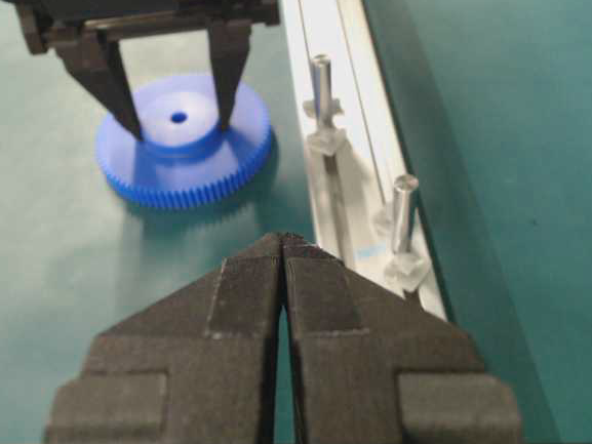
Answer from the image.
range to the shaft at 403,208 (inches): 12.9
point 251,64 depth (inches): 20.2
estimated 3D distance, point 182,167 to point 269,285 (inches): 12.5
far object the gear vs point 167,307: gear
